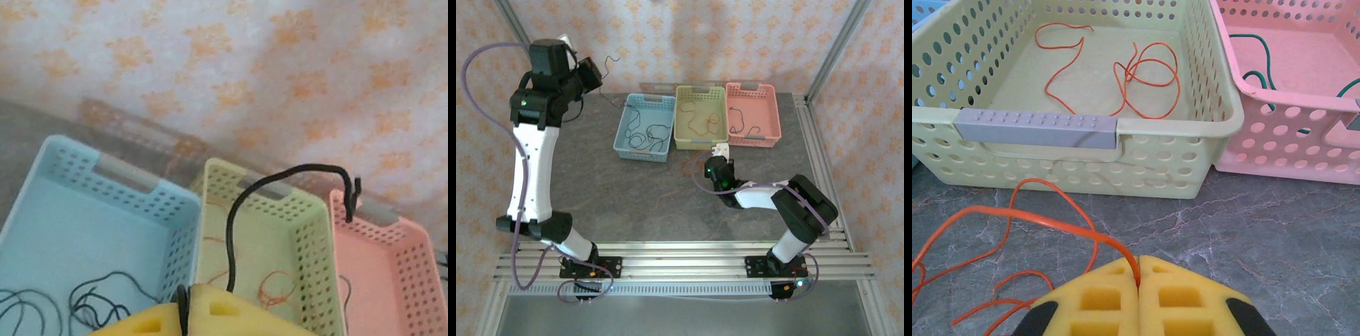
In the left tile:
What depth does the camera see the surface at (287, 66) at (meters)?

The surface at (287, 66) has a depth from the camera of 0.556 meters.

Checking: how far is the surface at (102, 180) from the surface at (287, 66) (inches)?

The surface at (287, 66) lies at a distance from the surface at (102, 180) of about 10.3 inches.

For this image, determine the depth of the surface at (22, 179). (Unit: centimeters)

Measured from the camera, the surface at (22, 179) is 55.7 centimeters away.

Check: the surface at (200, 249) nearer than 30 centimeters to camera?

No.

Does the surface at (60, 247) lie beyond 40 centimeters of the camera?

Yes.

